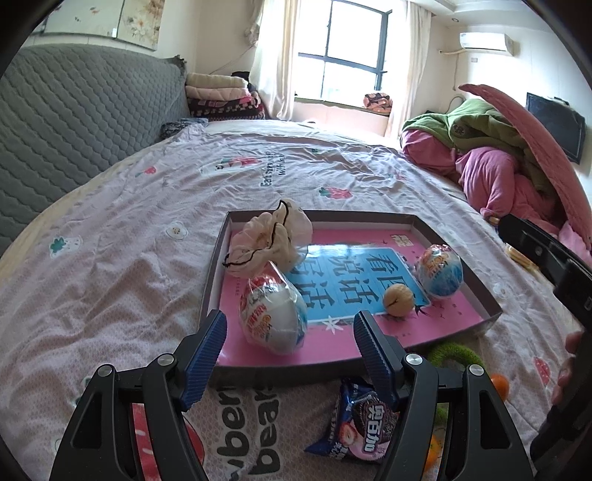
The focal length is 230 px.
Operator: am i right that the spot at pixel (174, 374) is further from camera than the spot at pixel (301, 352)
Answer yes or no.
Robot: No
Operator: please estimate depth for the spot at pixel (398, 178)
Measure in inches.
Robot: 23.0
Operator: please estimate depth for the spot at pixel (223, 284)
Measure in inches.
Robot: 9.0
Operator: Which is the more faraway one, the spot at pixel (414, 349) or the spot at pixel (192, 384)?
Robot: spot at pixel (414, 349)
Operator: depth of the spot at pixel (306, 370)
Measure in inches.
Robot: 5.4
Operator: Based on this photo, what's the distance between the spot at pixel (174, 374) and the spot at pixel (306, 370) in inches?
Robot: 3.7
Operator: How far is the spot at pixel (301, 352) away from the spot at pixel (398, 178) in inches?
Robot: 23.2
